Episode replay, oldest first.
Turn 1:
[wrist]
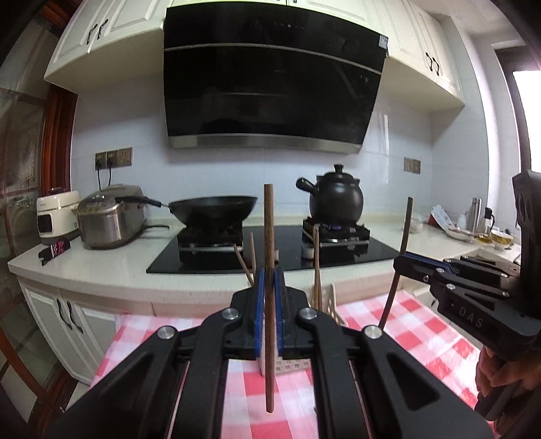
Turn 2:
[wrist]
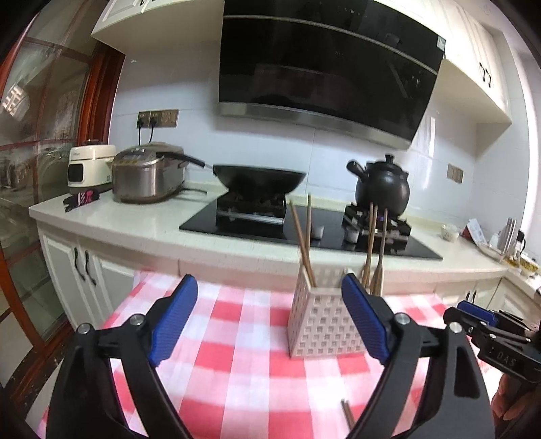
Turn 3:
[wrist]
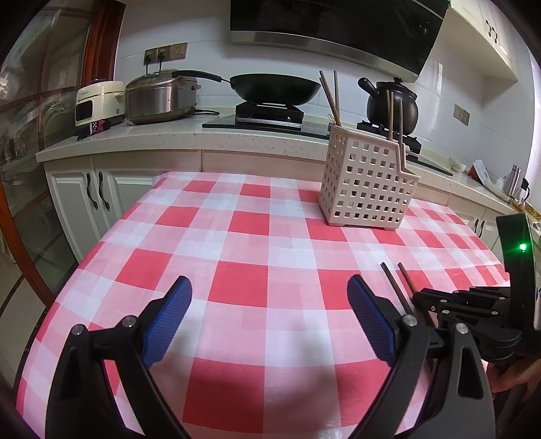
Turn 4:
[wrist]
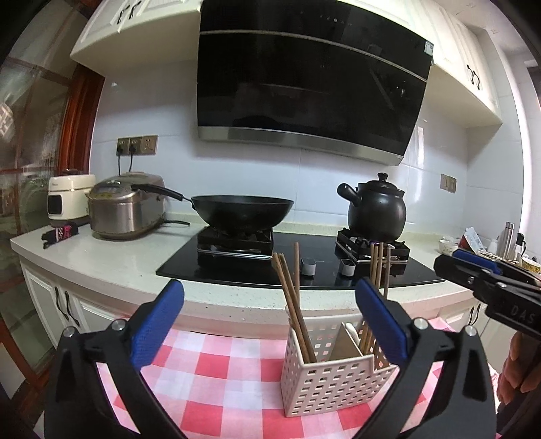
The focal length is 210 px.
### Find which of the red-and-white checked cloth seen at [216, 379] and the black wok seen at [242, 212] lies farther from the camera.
black wok

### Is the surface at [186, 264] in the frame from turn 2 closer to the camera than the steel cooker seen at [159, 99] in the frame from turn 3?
yes

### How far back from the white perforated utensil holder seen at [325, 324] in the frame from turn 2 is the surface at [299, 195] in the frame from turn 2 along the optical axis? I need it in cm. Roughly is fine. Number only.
73

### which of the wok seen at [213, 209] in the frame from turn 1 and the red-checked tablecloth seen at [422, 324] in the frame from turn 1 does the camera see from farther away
wok

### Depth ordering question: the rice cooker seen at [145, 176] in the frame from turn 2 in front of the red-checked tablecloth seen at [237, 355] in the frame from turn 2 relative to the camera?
no

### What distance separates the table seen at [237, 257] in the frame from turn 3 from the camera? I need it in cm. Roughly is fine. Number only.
24

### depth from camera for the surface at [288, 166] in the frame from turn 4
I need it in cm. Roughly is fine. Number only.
88

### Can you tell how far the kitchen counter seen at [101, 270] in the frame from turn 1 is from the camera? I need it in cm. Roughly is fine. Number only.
44

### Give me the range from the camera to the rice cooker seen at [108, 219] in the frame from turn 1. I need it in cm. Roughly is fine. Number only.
56

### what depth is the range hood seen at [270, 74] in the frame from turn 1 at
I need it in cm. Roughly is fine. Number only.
65

